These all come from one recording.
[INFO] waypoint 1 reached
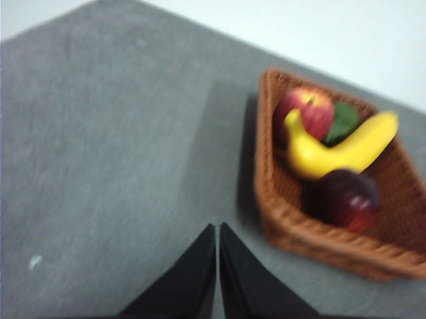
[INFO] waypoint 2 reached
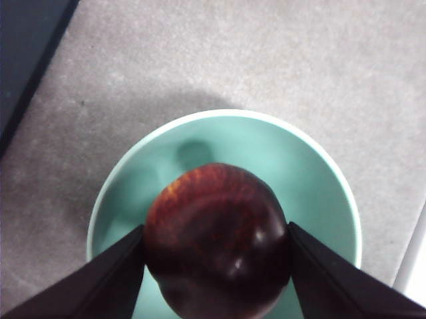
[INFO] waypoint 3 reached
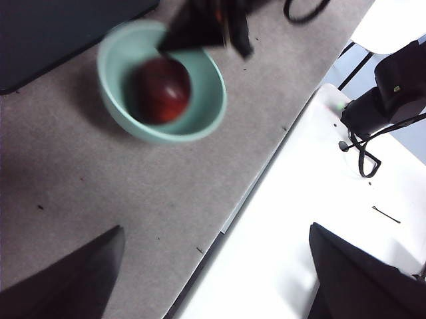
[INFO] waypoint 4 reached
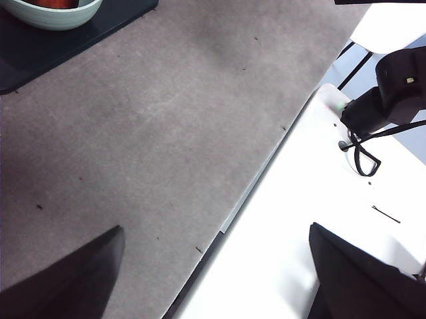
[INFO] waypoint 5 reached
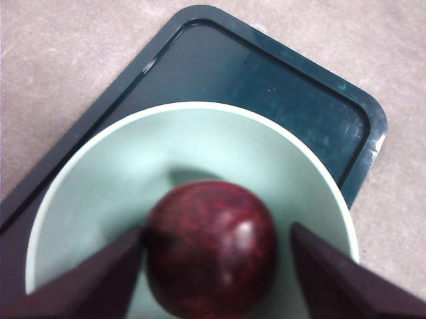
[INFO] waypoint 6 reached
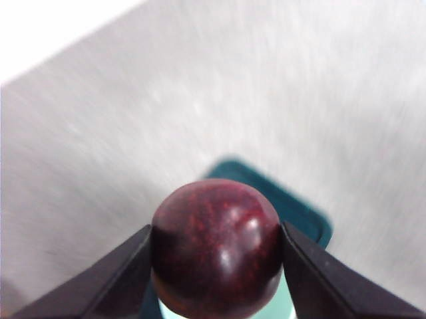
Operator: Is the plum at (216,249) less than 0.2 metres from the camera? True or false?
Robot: true
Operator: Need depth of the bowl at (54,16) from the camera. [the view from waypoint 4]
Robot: Approximately 0.298 metres.
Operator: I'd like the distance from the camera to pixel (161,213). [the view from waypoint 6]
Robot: I'd say 0.119 metres.
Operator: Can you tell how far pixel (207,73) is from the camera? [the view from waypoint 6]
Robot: Approximately 0.504 metres.
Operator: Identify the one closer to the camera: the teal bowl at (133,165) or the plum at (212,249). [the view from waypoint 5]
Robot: Pretty sure it's the plum.
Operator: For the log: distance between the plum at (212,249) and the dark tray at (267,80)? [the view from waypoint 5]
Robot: Close to 0.135 metres.
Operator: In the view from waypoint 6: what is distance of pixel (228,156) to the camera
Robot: Close to 0.415 metres.
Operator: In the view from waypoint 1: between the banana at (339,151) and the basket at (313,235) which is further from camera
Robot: The banana.
